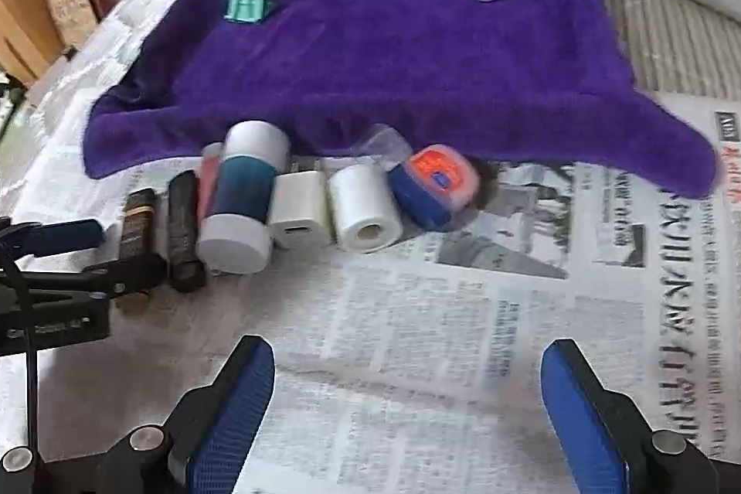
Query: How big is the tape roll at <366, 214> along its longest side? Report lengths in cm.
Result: I'd guess 4.1cm.
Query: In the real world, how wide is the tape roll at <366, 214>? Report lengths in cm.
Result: Something like 2.8cm.
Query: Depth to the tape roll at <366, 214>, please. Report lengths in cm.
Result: 20.6cm.
